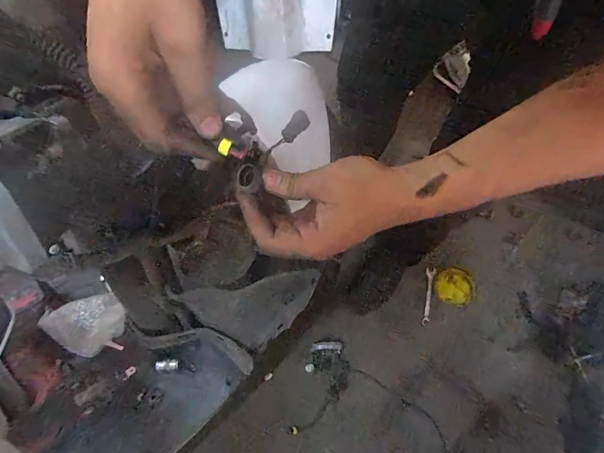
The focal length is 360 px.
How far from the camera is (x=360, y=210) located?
0.263 meters

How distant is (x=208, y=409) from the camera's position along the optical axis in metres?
0.639

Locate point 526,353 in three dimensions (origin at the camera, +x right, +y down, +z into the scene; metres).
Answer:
(0.579, 0.327, 0.939)

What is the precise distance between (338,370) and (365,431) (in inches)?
5.92

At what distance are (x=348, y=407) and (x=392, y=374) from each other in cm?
14.2

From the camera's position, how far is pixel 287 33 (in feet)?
3.858

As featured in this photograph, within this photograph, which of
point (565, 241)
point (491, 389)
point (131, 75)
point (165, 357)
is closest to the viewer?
point (131, 75)

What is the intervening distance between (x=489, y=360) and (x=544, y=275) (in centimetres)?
28.3

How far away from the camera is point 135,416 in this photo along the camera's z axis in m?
0.602

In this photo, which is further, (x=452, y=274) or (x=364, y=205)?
(x=452, y=274)

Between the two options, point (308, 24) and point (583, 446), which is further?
point (308, 24)

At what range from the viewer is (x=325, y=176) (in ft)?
0.885

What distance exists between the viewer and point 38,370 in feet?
1.812

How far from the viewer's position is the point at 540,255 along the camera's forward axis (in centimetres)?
103.0

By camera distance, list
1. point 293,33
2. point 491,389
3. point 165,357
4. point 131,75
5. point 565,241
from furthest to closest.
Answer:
1. point 293,33
2. point 565,241
3. point 491,389
4. point 165,357
5. point 131,75

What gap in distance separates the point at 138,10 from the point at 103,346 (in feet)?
1.923

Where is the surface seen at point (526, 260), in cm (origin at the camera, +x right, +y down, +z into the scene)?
(62.6, 9.6, 101.6)

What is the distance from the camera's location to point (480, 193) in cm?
25.6

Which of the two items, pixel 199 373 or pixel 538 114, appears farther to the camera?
pixel 199 373

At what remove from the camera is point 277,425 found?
865mm

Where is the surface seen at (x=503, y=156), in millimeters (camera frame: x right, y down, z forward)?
(137, -48, 247)

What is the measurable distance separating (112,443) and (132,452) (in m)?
0.035

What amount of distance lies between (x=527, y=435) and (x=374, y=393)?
14.18 inches
